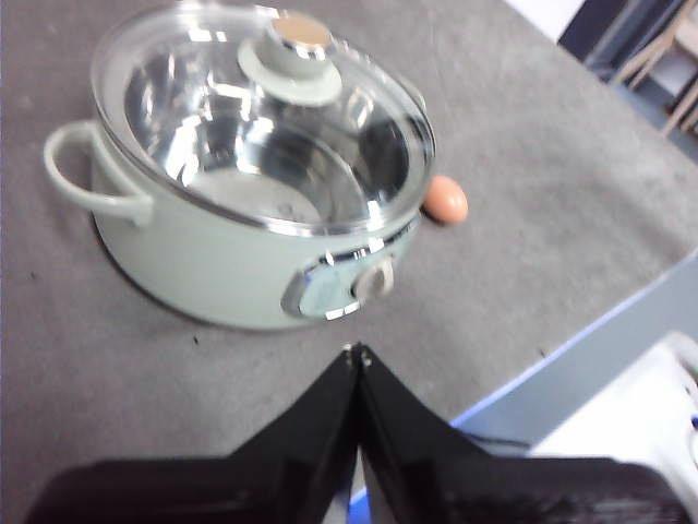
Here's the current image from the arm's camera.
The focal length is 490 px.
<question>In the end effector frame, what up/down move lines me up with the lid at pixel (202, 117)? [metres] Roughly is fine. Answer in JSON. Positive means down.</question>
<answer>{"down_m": -0.04}</answer>
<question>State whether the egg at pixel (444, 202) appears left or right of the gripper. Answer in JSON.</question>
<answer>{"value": "right"}</answer>
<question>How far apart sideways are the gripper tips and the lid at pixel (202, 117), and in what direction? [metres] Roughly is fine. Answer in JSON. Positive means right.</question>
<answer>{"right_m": -0.13}</answer>
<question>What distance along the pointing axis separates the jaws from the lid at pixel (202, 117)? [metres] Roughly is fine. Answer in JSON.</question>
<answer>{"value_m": 0.31}</answer>
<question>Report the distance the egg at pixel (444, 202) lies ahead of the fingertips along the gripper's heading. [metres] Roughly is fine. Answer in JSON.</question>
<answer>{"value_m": 0.41}</answer>
